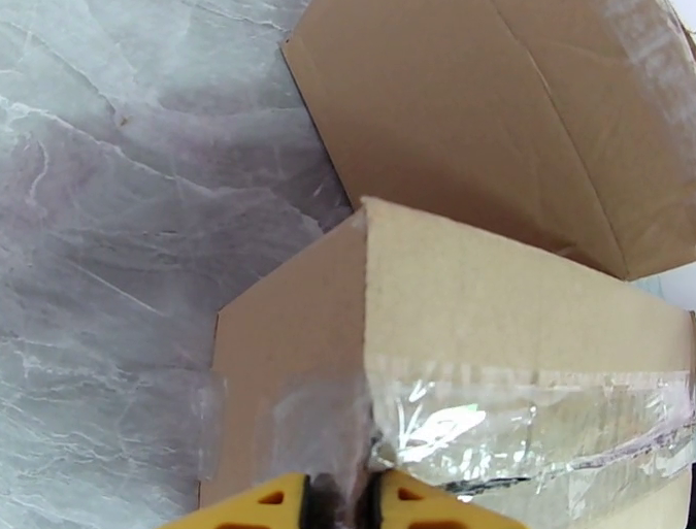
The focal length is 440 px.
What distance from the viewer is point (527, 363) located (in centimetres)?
10.4

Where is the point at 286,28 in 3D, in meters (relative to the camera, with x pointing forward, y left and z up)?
(0.303, 0.048, 0.187)

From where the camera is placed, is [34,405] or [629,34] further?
[34,405]

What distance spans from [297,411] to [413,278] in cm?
4.4

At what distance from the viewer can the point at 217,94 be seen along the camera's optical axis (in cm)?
26.1

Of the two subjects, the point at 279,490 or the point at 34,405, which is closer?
the point at 279,490

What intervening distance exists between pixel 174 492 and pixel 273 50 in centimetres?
30.0

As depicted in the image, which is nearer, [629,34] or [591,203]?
[629,34]

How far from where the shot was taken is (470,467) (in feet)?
0.302

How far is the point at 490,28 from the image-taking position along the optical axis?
15.5cm

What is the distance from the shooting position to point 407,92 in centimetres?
20.9

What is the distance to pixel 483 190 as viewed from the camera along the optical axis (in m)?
0.191

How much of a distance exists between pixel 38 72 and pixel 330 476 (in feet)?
0.942

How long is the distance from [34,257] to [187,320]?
9.5 cm

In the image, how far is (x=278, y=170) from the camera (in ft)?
0.883

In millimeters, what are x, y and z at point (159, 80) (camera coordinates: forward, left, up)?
(243, 122, 120)

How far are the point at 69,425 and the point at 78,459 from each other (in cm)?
1.8

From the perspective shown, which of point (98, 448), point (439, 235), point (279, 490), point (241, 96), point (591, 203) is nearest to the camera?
point (279, 490)

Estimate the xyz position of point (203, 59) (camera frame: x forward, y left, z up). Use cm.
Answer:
(26.3, 9.9, 14.2)

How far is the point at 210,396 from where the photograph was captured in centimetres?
20.5

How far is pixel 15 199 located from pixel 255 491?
0.216 metres

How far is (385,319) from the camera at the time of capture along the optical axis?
0.086 meters

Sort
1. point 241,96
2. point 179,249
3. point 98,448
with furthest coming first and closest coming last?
point 241,96 → point 179,249 → point 98,448
